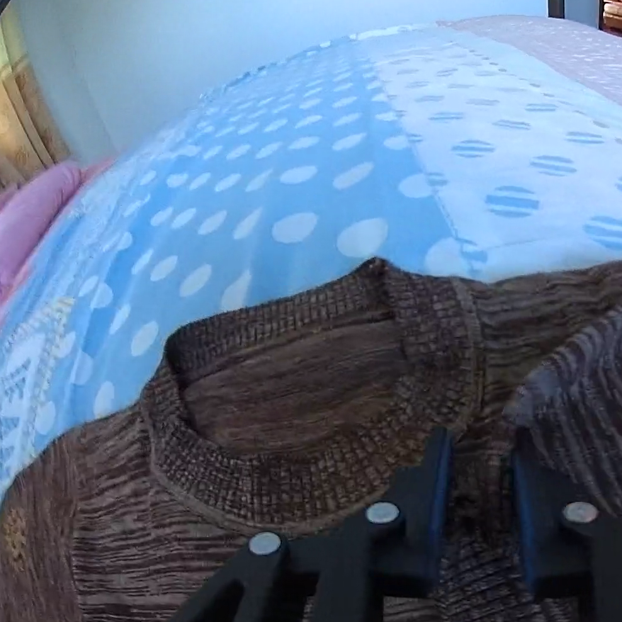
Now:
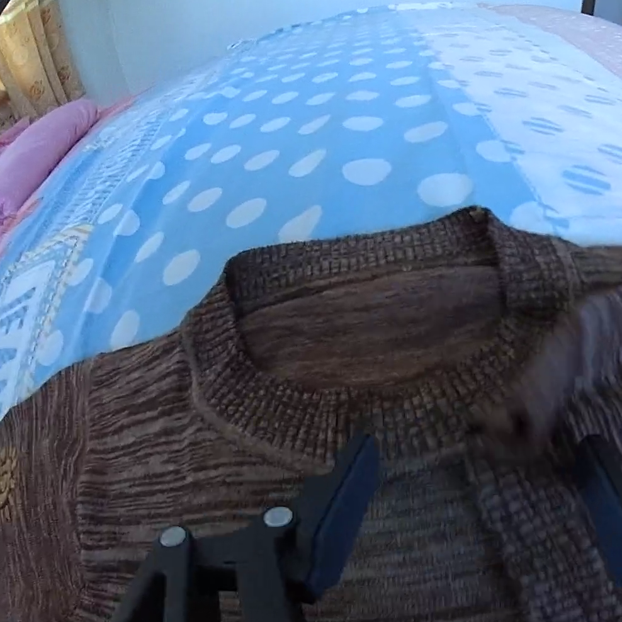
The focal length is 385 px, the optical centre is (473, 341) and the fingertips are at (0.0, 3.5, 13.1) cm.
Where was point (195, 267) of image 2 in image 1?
[154, 338]
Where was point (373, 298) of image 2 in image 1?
[284, 364]
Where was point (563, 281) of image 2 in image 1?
[462, 327]
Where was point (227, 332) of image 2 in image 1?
[174, 403]
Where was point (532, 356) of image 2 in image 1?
[429, 411]
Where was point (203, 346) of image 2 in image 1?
[157, 416]
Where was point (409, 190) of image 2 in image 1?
[331, 243]
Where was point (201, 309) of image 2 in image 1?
[153, 382]
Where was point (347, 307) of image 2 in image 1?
[263, 375]
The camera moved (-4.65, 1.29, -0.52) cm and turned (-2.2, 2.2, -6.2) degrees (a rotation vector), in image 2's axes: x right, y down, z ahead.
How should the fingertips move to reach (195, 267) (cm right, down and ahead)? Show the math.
Same point in image 1: (154, 338)
Lens distortion: too large to triangulate
Estimated depth ≈ 18.6 cm
Right of the camera ≈ -16.8 cm
Down from the camera ≈ -4.4 cm
Offset = (right, down, depth) - fingertips = (-16.8, -4.4, 18.6) - (0.0, 3.5, 13.1) = (-16.8, -7.9, 5.5) cm
Between the fingers? no
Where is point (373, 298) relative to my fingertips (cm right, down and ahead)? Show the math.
Same point in image 1: (284, 364)
Lens distortion: too large to triangulate
Estimated depth ≈ 15.6 cm
Right of the camera = (x - centre x) × depth / focal length = (373 - 473) × 15.6 / 385 = -4.1 cm
Down from the camera = (y - centre y) × depth / focal length = (298 - 341) × 15.6 / 385 = -1.7 cm
Offset = (right, down, depth) - fingertips = (-4.1, -1.7, 15.6) - (0.0, 3.5, 13.1) = (-4.1, -5.2, 2.5) cm
Between the fingers? no
